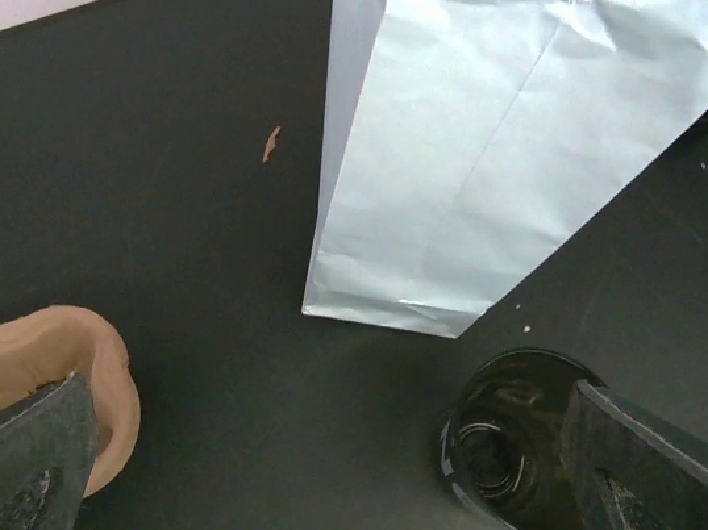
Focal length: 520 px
Input: Tearing strips off a print of this image starting at its top, which of the black cup at (524, 443) or the small brown crumb at (271, 144) is torn away first? Return JSON.
Output: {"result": "the small brown crumb"}
Input: In standard pixel coordinates, does the small brown crumb at (271, 144) have a larger x-coordinate than the black cup at (524, 443)? Return JSON.
Output: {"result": "no"}
Input: Would the black cup at (524, 443) mostly fit inside a crop of the image's left half? Return JSON.
Output: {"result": "no"}
Input: If the photo is trimmed a little at a time from the top, which of the black cup at (524, 443) or the small brown crumb at (271, 144) gets cut off first? Return JSON.
Output: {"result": "the small brown crumb"}
